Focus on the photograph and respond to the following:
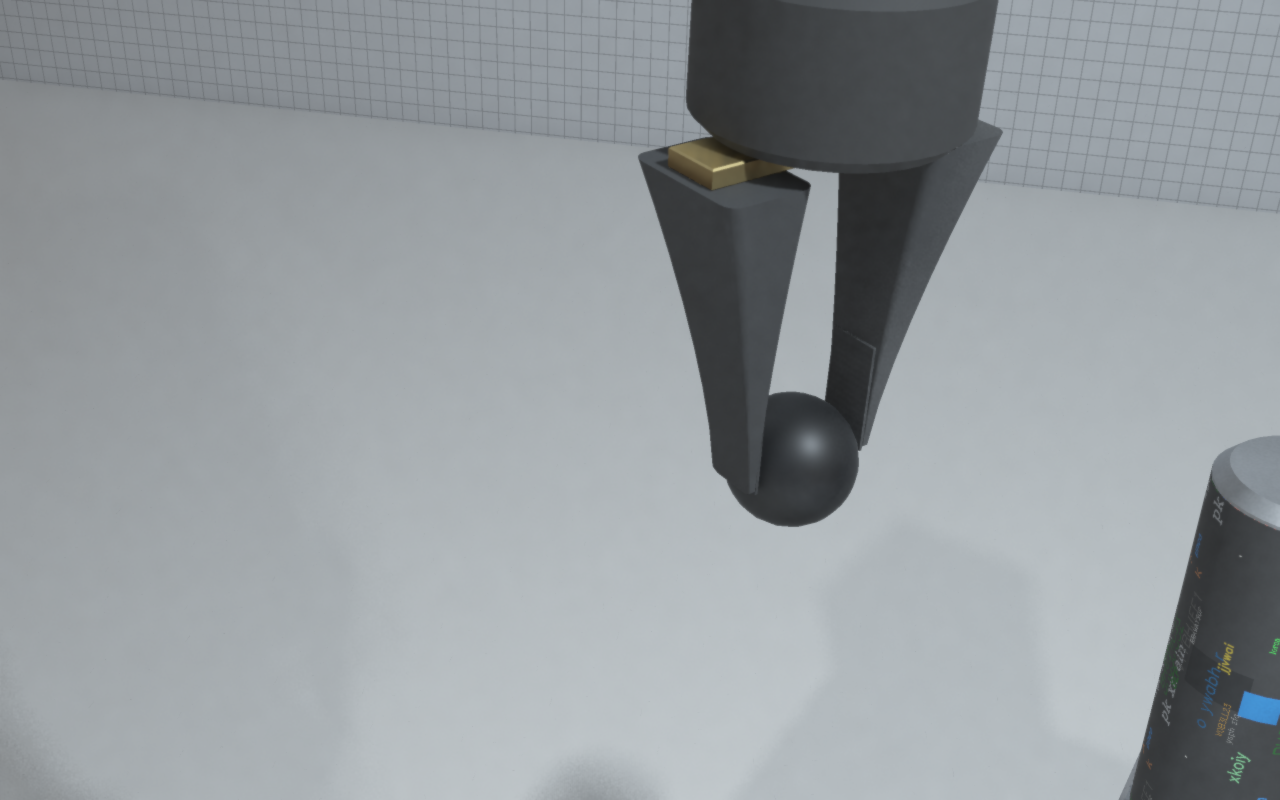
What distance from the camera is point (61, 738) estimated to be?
1.785 m

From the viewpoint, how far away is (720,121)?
37.1 centimetres

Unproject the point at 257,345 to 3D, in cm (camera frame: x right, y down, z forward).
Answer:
(-72.7, -10.4, 273.9)

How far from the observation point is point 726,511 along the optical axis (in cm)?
227.2

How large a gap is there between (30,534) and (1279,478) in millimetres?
2089

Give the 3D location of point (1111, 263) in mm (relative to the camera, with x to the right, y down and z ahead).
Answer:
(1044, -302, 3190)

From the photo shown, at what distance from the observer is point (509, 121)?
3.867 m

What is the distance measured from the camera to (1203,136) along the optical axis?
344.6 centimetres

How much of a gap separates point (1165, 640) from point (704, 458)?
781mm

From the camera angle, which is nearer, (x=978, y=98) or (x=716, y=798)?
(x=978, y=98)

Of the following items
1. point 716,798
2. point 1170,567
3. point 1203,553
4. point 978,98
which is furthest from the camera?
point 1170,567

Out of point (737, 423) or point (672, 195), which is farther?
point (737, 423)

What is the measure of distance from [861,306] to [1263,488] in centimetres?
12.5

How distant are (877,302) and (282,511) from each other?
192.3 cm

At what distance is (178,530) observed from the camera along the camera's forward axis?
218.9 cm

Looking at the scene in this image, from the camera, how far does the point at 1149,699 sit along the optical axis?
74.75 inches

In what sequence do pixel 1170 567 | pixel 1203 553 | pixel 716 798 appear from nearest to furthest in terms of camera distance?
pixel 1203 553 → pixel 716 798 → pixel 1170 567

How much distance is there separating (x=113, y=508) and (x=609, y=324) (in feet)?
3.374

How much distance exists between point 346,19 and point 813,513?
3.659 m

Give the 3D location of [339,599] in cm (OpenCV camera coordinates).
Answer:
(-42.7, 28.3, 204.7)

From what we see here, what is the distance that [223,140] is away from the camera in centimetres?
377.3

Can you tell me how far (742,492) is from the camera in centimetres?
44.5
